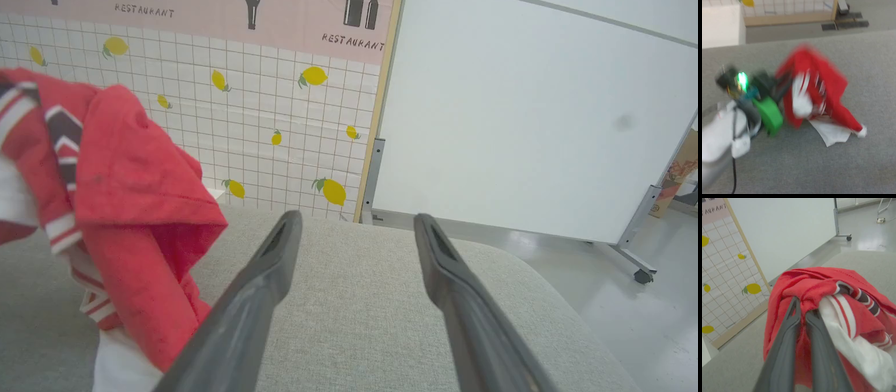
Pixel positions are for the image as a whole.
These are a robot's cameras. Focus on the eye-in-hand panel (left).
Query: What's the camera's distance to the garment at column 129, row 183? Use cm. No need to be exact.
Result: 16 centimeters
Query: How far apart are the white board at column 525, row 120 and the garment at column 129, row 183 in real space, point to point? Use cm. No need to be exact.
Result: 117 centimeters
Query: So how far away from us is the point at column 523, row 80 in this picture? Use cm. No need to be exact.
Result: 96 centimeters
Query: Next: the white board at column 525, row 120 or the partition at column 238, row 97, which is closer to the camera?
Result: the partition
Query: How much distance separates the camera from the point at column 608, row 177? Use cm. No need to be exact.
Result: 108 centimeters
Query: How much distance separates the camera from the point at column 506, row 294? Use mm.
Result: 372 millimeters
